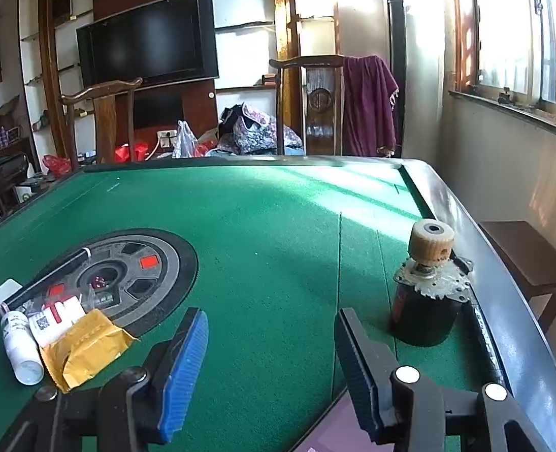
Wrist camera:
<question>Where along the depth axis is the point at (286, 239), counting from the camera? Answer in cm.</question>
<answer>37.9 centimeters</answer>
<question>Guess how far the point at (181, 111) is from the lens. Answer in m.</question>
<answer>2.213 meters</answer>
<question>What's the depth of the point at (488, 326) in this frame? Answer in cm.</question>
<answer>21.2 centimeters</answer>
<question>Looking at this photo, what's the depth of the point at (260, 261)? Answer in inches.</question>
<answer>13.5 inches</answer>
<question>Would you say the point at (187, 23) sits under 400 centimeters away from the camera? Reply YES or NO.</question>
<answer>YES</answer>
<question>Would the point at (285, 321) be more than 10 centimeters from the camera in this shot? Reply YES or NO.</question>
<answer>YES</answer>
